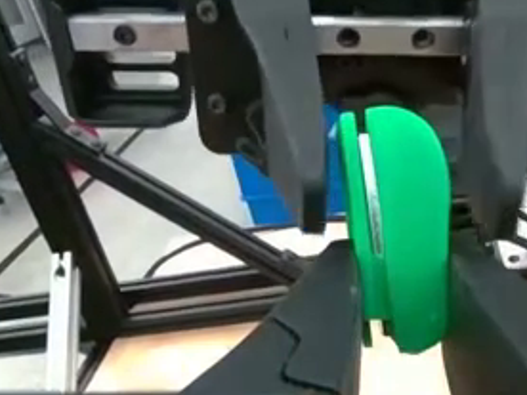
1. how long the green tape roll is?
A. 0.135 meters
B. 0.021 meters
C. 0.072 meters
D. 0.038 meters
D. 0.038 meters
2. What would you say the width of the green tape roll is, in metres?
0.015 meters
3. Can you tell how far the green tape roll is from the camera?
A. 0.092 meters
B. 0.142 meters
A. 0.092 meters
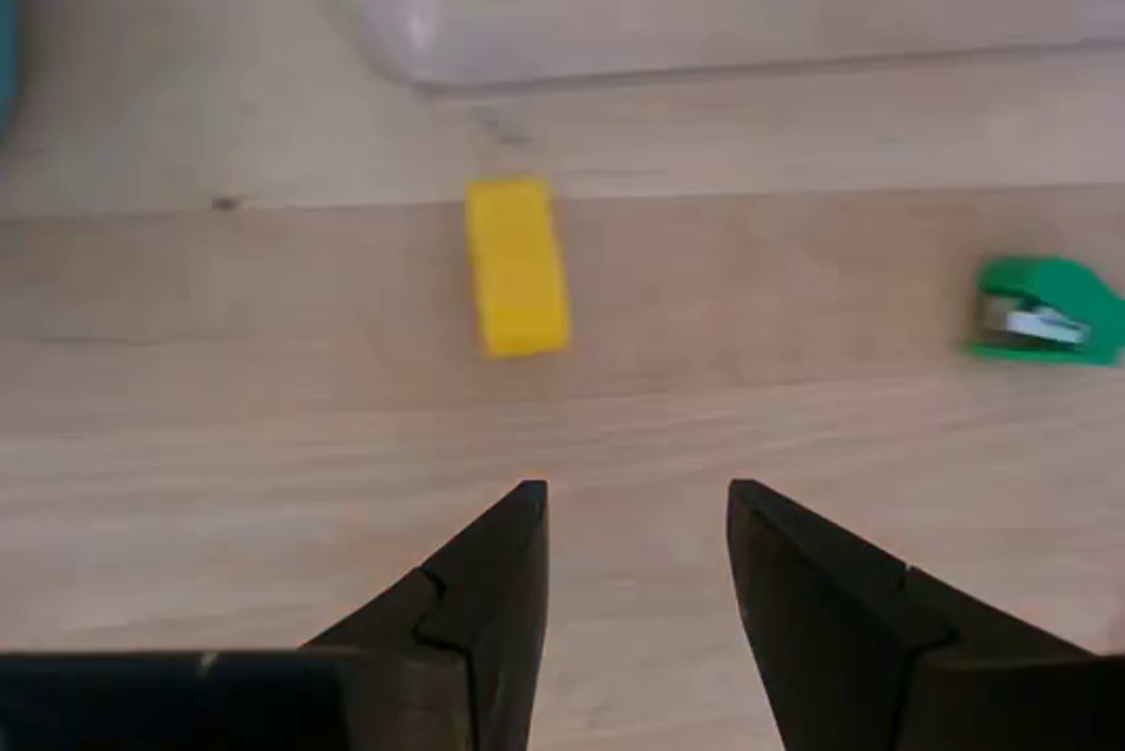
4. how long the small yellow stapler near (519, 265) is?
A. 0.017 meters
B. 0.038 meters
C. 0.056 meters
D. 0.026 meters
B. 0.038 meters
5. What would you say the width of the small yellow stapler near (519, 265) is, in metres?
0.018 meters
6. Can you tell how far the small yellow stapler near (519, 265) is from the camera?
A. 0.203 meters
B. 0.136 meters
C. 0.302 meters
B. 0.136 meters
